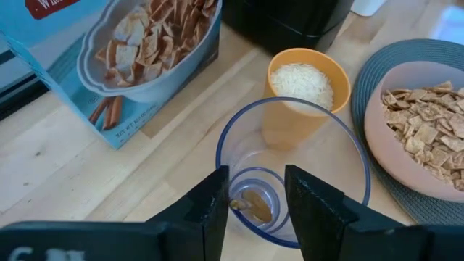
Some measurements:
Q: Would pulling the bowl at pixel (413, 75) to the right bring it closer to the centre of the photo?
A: no
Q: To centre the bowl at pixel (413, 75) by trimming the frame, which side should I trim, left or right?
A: left
